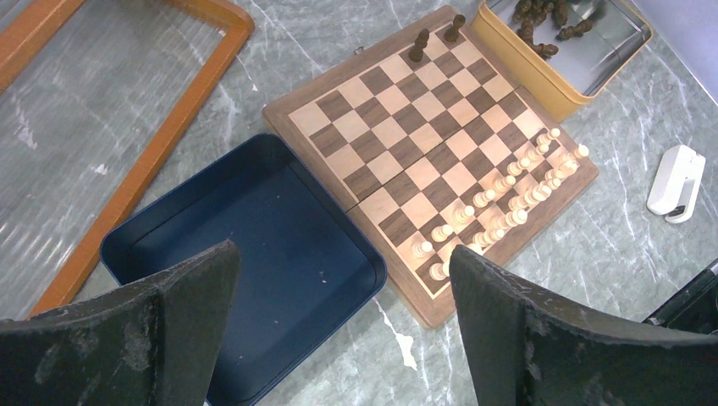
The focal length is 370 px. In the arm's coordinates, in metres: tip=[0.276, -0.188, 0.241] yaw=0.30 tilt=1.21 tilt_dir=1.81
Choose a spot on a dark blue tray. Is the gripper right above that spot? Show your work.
Dark blue tray: at (255, 202)
Where the gripper would land: (312, 293)
Gap right in the image ≈ -0.064 m
Gap up in the image ≈ 0.091 m
Image right, in the arm's axes = (cos(yaw), sin(yaw)) = (cos(0.30), sin(0.30)) = (0.955, 0.296)
Image up, in the arm's axes = (-sin(yaw), cos(yaw)) = (-0.296, 0.955)
Move = gap right * image right + gap up * image up = -0.064 * (0.955, 0.296) + 0.091 * (-0.296, 0.955) = (-0.088, 0.068) m
Target = tip + move = (0.276, -0.188) + (-0.088, 0.068) = (0.188, -0.120) m
Distance to move = sqrt((-0.088)^2 + 0.068^2) = 0.111 m
Lined up (within 0.02 m)? 0.111 >= 0.02, so no
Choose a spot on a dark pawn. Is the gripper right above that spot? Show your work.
Dark pawn: at (420, 44)
Where the gripper would land: (312, 293)
Gap right in the image ≈ 0.107 m
Gap up in the image ≈ 0.277 m
Image right, in the arm's axes = (cos(yaw), sin(yaw)) = (cos(0.30), sin(0.30)) = (0.955, 0.296)
Image up, in the arm's axes = (-sin(yaw), cos(yaw)) = (-0.296, 0.955)
Move = gap right * image right + gap up * image up = 0.107 * (0.955, 0.296) + 0.277 * (-0.296, 0.955) = (0.020, 0.296) m
Target = tip + move = (0.276, -0.188) + (0.020, 0.296) = (0.296, 0.108) m
Distance to move = sqrt(0.020^2 + 0.296^2) = 0.297 m
Lined up (within 0.02 m)? 0.297 >= 0.02, so no
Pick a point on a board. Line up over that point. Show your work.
Board: at (407, 131)
Where the gripper would land: (312, 293)
Gap right in the image ≈ 0.096 m
Gap up in the image ≈ 0.178 m
Image right, in the arm's axes = (cos(yaw), sin(yaw)) = (cos(0.30), sin(0.30)) = (0.955, 0.296)
Image up, in the arm's axes = (-sin(yaw), cos(yaw)) = (-0.296, 0.955)
Move = gap right * image right + gap up * image up = 0.096 * (0.955, 0.296) + 0.178 * (-0.296, 0.955) = (0.039, 0.198) m
Target = tip + move = (0.276, -0.188) + (0.039, 0.198) = (0.315, 0.010) m
Distance to move = sqrt(0.039^2 + 0.198^2) = 0.202 m
Lined up before moving (within 0.02 m)? 0.202 >= 0.02, so no
